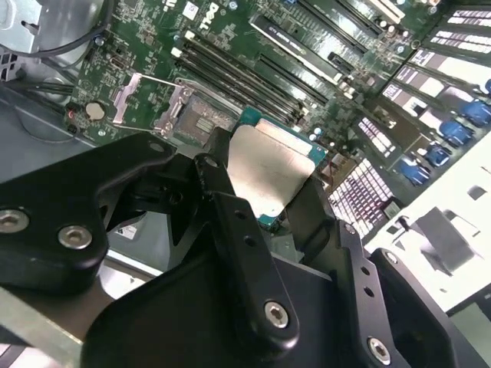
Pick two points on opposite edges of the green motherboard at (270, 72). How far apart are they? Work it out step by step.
True size ≈ 33.9 cm
Endpoints: (80, 72), (395, 72)
Size in pixels = 395 − 80 = 315 px
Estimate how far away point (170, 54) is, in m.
0.315
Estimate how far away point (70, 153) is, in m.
0.330
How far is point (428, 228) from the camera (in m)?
0.356
